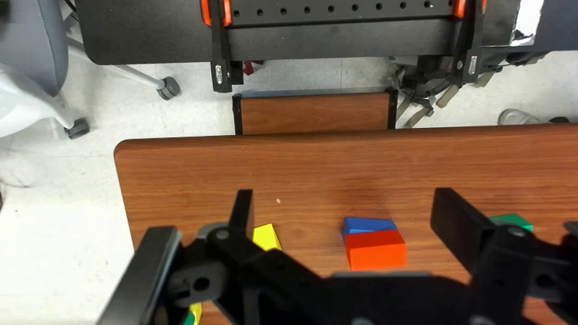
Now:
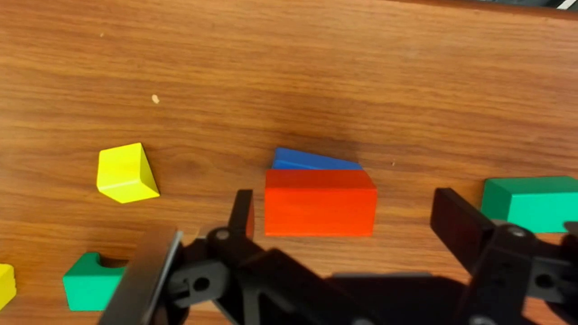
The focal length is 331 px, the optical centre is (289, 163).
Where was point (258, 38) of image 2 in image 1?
[331, 165]
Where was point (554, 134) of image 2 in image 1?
[504, 192]
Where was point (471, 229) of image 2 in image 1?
on the gripper
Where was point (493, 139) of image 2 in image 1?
[468, 199]
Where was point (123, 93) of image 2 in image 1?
[261, 200]
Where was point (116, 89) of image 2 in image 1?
[257, 199]
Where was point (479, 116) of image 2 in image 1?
[458, 188]
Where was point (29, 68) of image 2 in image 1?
[213, 194]
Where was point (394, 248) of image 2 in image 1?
[418, 264]
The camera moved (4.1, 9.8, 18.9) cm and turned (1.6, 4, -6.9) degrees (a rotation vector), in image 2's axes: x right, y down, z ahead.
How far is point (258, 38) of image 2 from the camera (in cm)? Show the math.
Match in image 1: (331, 165)
Lens distortion: small
With the camera's turn undone = (331, 165) rotated by (-1.6, -4, 6.9) degrees = (307, 178)
Shift in y = 178 - 38 = 140 px
Pixels from centre = 178 - 163 = 15 px
Depth = (focal length · move down - pixels from centre · move ahead) / shift = (331 · 9.8 - 15 · 18.9) / 140 = (3243.8 - 283.5) / 140 = 2960.3 / 140 = 21.1 cm
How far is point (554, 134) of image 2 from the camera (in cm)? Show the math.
Match in image 1: (504, 192)
Lens distortion: small
With the camera's turn undone = (504, 192) rotated by (-1.6, -4, 6.9) degrees = (468, 223)
Shift in y = 223 - 134 = 89 px
Pixels from centre = 223 - 163 = 60 px
Depth = (focal length · move down - pixels from centre · move ahead) / shift = (331 · 9.8 - 60 · 18.9) / 89 = (3243.8 - 1134) / 89 = 2109.8 / 89 = 23.7 cm
